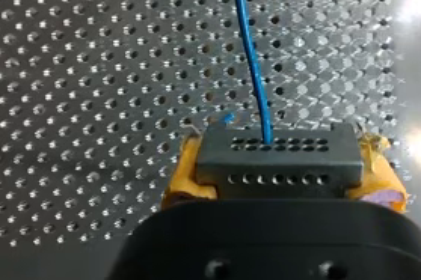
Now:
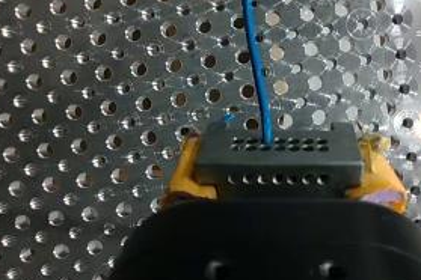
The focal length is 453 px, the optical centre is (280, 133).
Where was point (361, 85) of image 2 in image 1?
[357, 90]
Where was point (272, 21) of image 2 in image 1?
[298, 43]
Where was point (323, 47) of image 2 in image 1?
[332, 63]
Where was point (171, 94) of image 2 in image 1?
[226, 89]
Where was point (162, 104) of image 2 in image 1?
[219, 96]
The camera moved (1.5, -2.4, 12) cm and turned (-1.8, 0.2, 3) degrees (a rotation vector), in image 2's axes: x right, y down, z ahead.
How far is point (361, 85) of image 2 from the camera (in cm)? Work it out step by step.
In image 1: (357, 90)
Lens distortion: small
Corrected for the turn = (357, 90) rotated by (1.8, -0.2, -3) degrees = (353, 72)
Disparity in y = 72 − 85 = -13 px
Pixels from centre = 72 − 133 = -61 px
Depth = (focal length × move down − pixels from centre × move ahead) ÷ disparity = (453 × (-2.4) − (-61) × 12) ÷ (-13) = (-1087.2 − (-732)) ÷ (-13) = -355.2 ÷ (-13) = 27.3 cm
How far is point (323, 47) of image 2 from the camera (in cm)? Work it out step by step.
In image 1: (332, 63)
Lens distortion: small
Corrected for the turn = (332, 63) rotated by (1.8, -0.2, -3) degrees = (327, 46)
Disparity in x = 327 − 323 = 4 px, too small to triangulate
Estimated depth ≈ 27.2 cm
